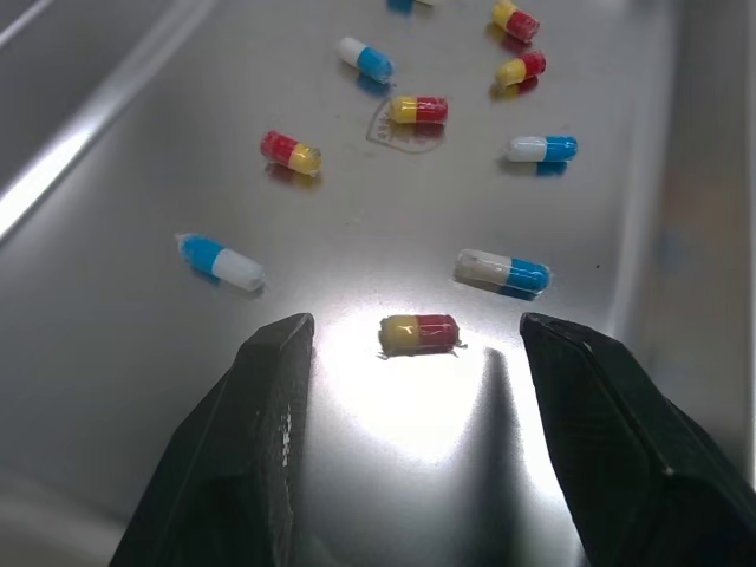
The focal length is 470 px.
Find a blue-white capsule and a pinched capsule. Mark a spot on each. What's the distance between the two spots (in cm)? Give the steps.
Blue-white capsule: at (526, 148), depth ≈ 13.9 cm
Pinched capsule: at (279, 148), depth ≈ 13.3 cm
Offset across the image ≈ 7.2 cm
Depth offset = 13.9 - 13.3 = 0.6 cm
Distance = √(offset across the image² + depth offset²) = √(7.2² + 0.6²) = 7.2 cm
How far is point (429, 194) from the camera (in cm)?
13.5
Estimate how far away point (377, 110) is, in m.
0.149
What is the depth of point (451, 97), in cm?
15.3
